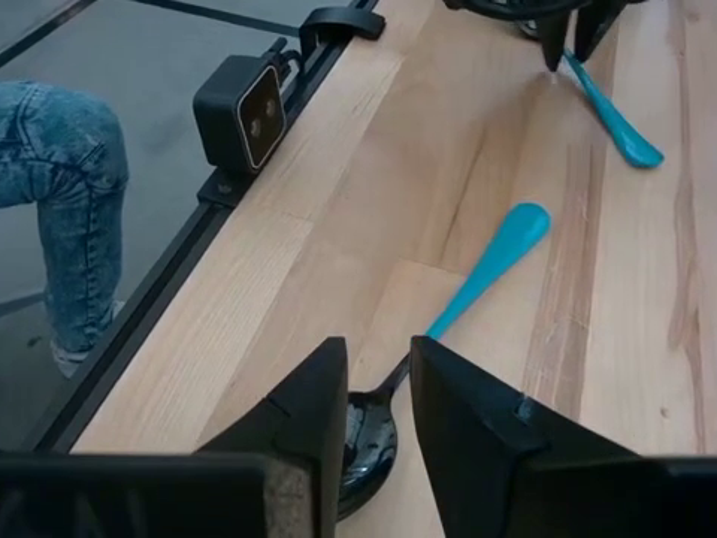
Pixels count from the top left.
pixel (303, 142) observed depth (inches):
11.5
the table @ (298, 299) distance from viewpoint (inches):
9.0
3D distance between pixel (708, 196) and the table @ (298, 299) (inches):
9.2
pixel (450, 458) camera range (inches):
3.2
